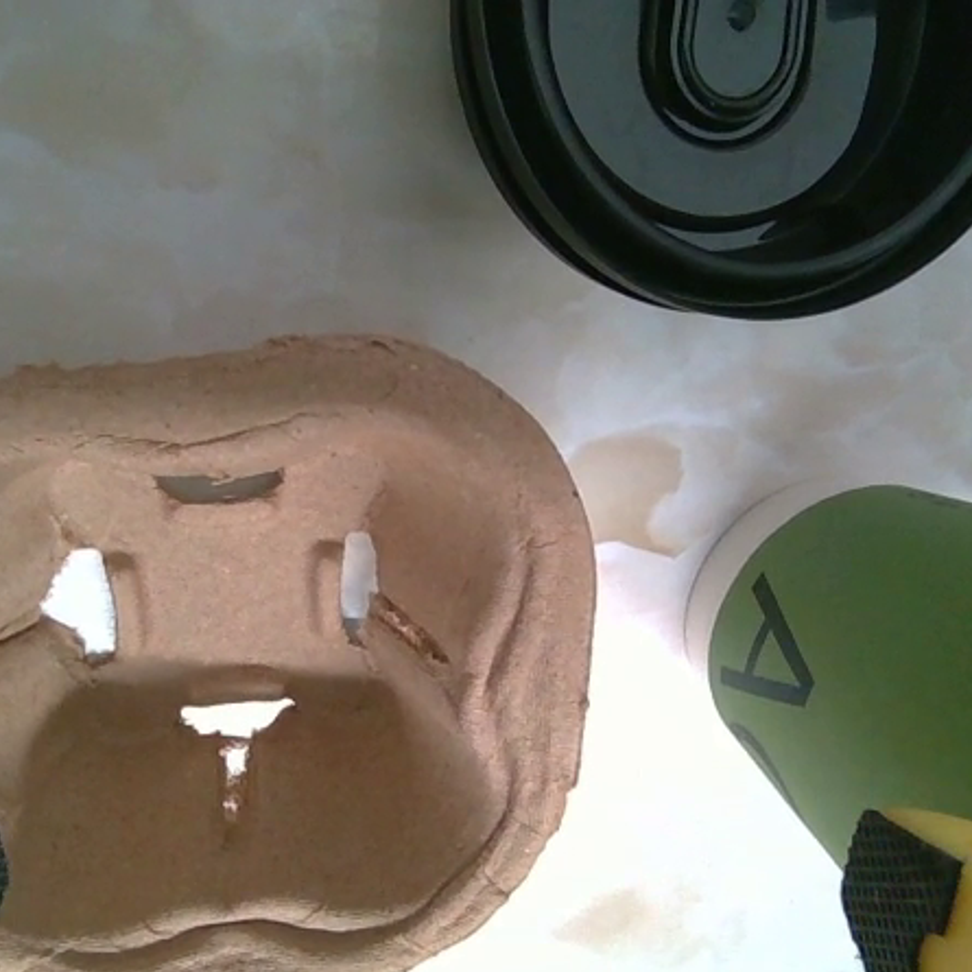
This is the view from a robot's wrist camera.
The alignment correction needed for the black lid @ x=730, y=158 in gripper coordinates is 5 centimeters right and 7 centimeters up.
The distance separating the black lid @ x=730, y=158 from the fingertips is 12 centimeters.
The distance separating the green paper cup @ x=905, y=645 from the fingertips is 9 centimeters.
